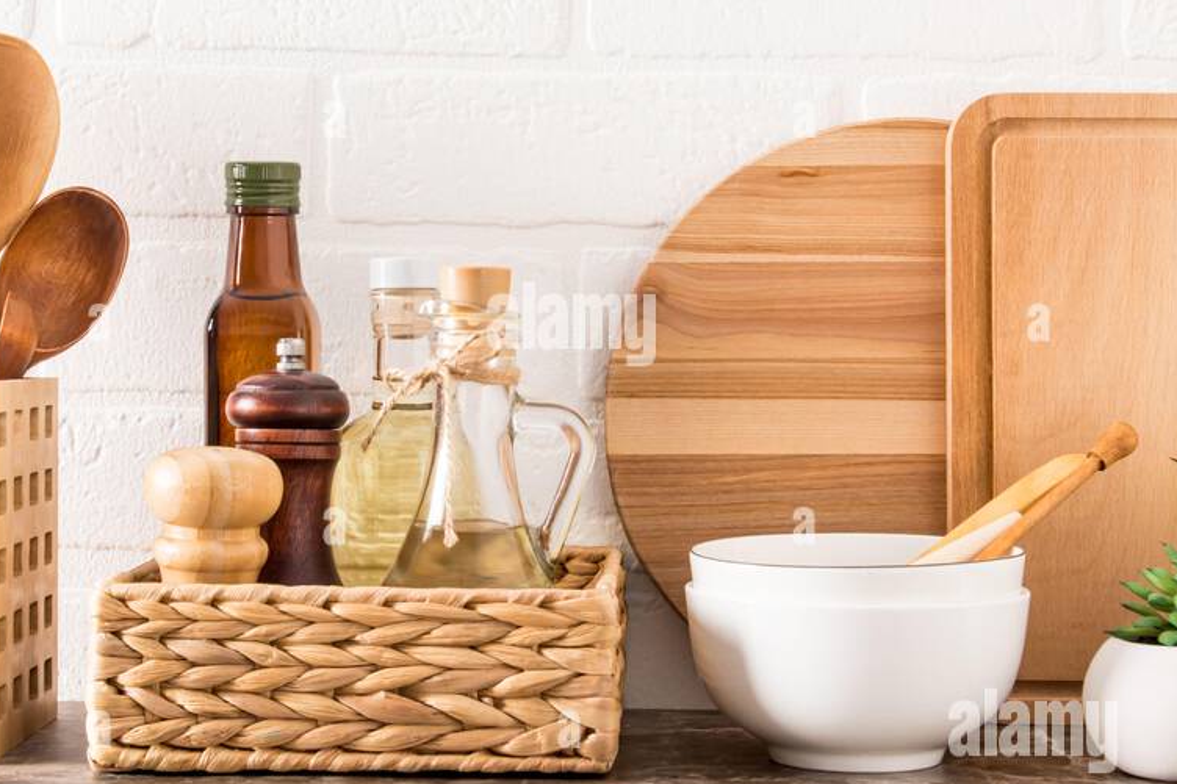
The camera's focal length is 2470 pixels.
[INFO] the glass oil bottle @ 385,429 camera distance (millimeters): 1037
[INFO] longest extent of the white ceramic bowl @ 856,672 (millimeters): 126
